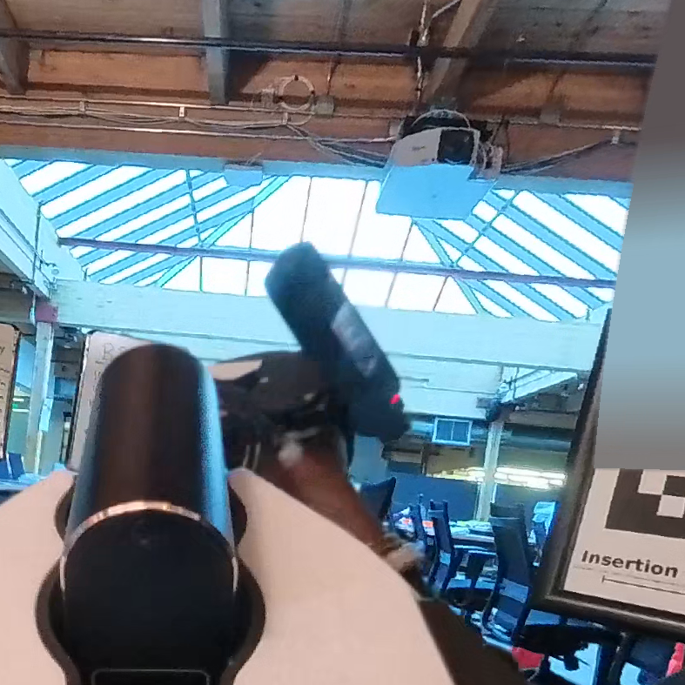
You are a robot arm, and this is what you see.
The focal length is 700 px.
What's the depth to the point at column 362, row 412 in feet? Answer in JSON. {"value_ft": 1.5}
How far apart are the point at column 525, row 154 and the point at column 362, row 412 in real space, point to point in feet? Answer in JSON. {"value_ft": 14.8}
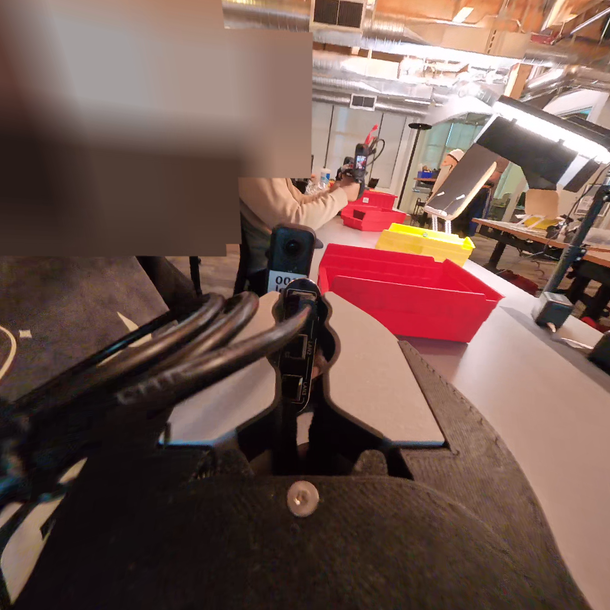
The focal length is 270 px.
What's the depth to the point at column 504, row 25 in feet? Answer in JSON. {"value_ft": 12.7}
How far apart are the point at column 384, row 197 and the point at column 439, row 413 in real space, point to point in feet? Answer in JSON. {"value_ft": 7.0}
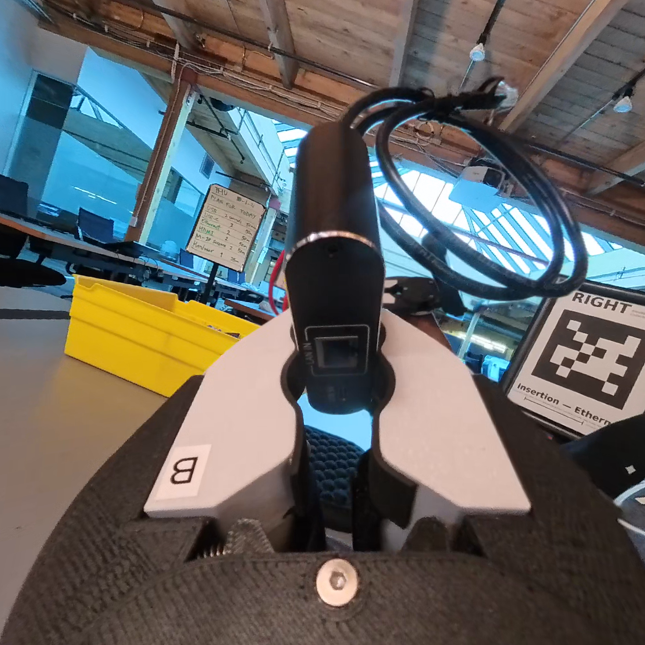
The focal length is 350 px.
What's the depth to the point at column 71, row 176 in feet? Answer in JSON. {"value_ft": 16.4}
How far apart are the point at column 467, row 404 and the point at column 181, row 499 in real space, point to point in feet? Answer in JSON. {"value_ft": 0.2}
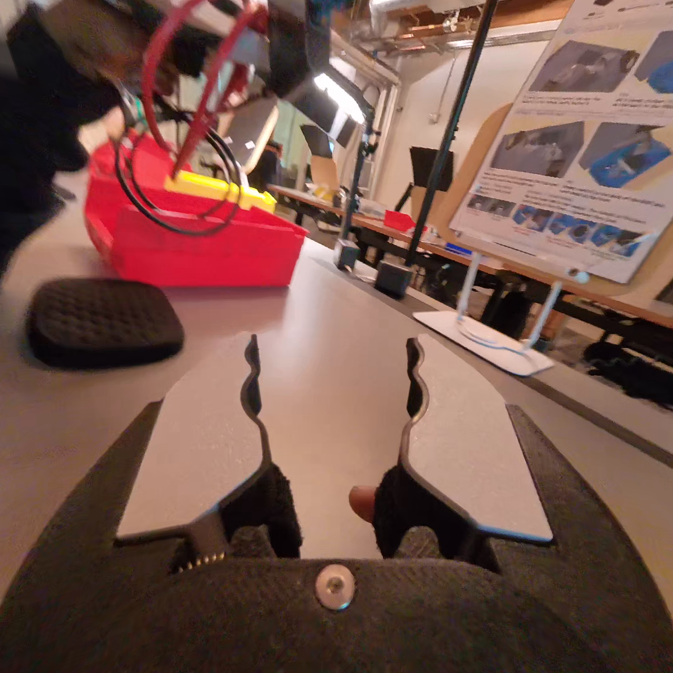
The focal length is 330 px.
What's the depth to the point at column 205, row 180 in feet? Answer in JSON. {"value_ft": 3.2}
How far apart are the point at column 178, row 159 and the point at column 474, row 187 in real space, point to point in feet? Answer in JSON. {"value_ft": 1.6}
